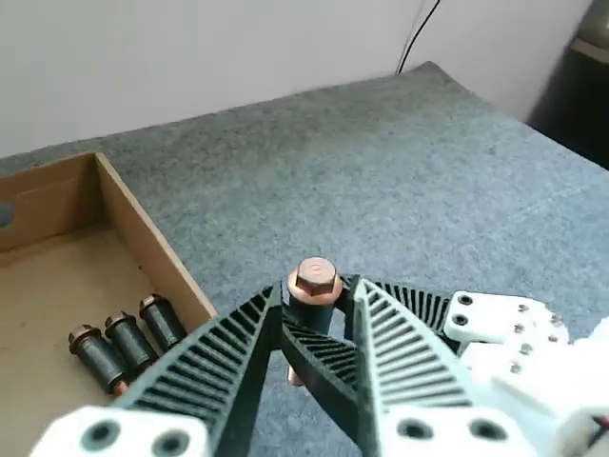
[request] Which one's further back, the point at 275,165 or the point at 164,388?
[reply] the point at 275,165
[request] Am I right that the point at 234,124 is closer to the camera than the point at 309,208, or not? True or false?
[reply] false
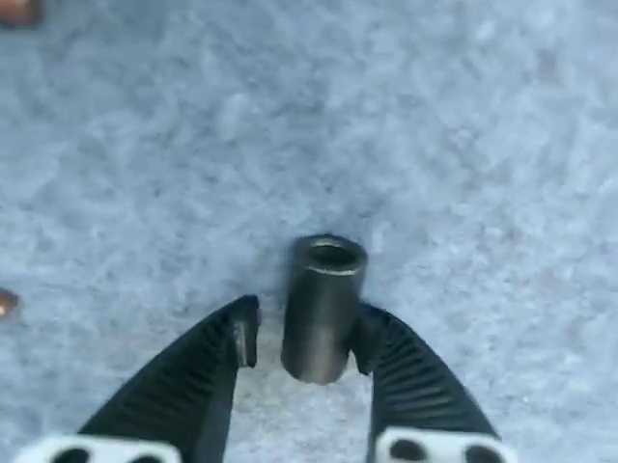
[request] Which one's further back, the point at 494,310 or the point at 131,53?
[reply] the point at 494,310
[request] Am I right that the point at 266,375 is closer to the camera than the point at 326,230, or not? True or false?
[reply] false
